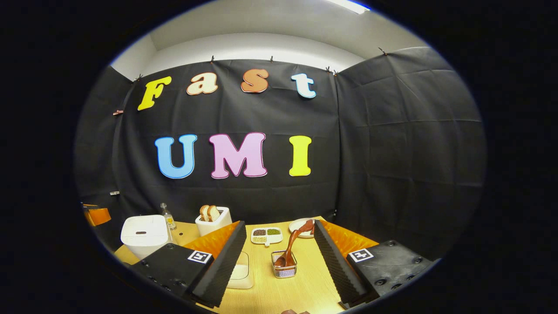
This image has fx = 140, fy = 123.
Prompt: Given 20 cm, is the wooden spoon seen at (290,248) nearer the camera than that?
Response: Nope.

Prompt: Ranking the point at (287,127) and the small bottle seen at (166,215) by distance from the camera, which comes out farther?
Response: The point at (287,127).

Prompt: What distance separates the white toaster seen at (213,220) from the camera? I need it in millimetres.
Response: 529 mm.

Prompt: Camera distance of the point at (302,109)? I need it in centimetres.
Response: 96.9 cm.

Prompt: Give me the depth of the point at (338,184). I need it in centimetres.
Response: 104.7 cm.

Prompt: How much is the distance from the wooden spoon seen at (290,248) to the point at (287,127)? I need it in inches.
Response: 31.6 in.

